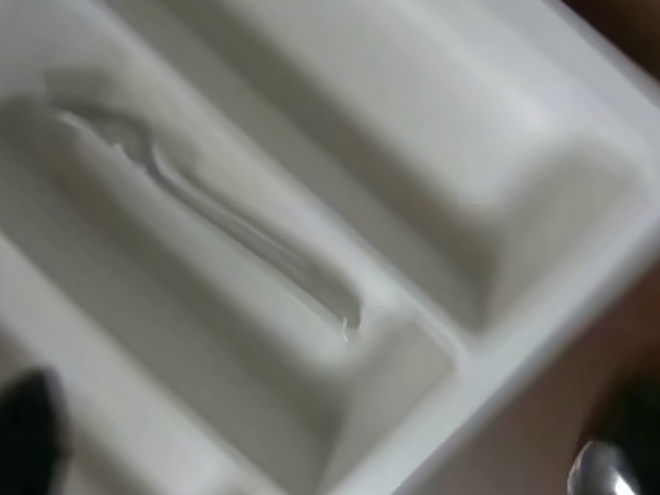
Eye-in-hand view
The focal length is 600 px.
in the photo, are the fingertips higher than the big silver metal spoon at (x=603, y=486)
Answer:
yes
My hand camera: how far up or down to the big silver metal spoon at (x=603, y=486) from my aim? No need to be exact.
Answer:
down by 0.18 metres
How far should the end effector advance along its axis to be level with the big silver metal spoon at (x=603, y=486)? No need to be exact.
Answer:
around 0.12 metres
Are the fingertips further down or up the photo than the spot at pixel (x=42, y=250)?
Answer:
down
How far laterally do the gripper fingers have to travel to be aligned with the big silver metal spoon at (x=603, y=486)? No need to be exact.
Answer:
right by 0.13 metres
